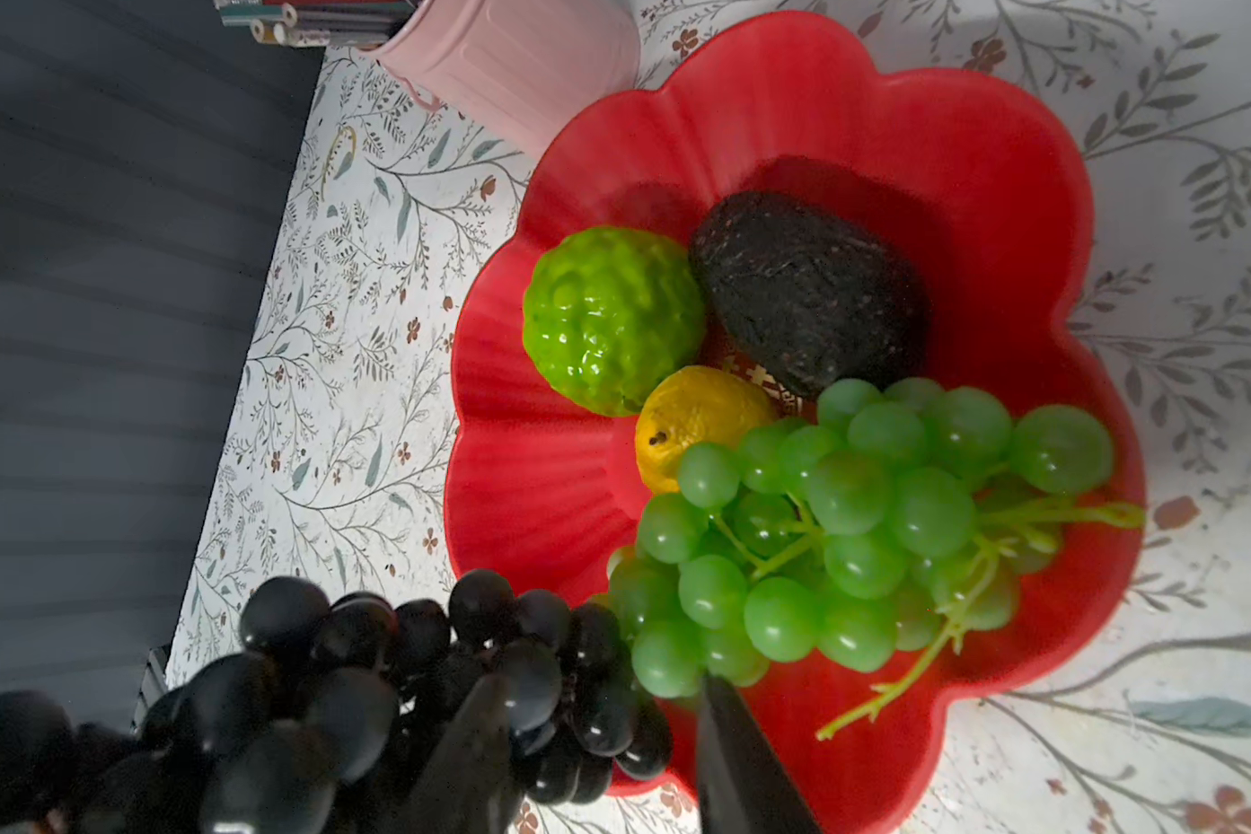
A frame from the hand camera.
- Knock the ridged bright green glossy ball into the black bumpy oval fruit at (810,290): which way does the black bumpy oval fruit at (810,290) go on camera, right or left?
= right
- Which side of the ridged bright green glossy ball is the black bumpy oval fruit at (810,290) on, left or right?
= right
